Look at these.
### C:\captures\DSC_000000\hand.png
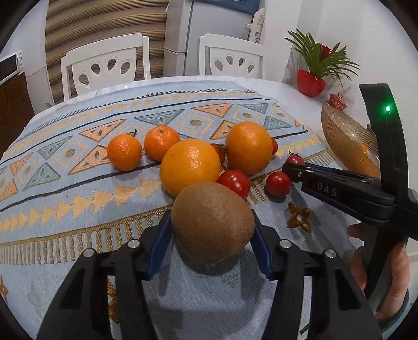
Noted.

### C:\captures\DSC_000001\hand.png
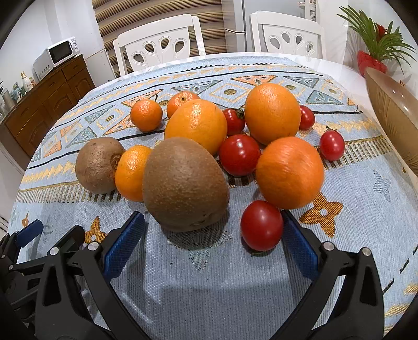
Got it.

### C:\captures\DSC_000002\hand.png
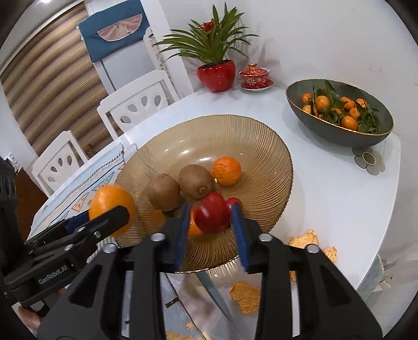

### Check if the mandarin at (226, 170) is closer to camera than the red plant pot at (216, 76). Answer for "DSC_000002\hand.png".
yes

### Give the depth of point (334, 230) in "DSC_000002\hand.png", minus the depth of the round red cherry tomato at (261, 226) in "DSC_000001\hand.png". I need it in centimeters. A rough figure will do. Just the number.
7

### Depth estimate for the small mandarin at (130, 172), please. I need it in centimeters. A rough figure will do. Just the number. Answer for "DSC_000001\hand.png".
11

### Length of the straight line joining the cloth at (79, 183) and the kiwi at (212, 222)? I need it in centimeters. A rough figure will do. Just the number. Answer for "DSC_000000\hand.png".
17

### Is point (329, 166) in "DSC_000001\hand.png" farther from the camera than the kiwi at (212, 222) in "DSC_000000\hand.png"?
yes

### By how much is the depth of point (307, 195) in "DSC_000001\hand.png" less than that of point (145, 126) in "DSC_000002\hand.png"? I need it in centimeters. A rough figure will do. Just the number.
49

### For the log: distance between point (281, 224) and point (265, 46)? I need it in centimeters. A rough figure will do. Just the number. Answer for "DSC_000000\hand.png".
94

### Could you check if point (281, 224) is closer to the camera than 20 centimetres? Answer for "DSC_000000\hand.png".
yes

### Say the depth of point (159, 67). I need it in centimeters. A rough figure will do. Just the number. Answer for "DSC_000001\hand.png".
41

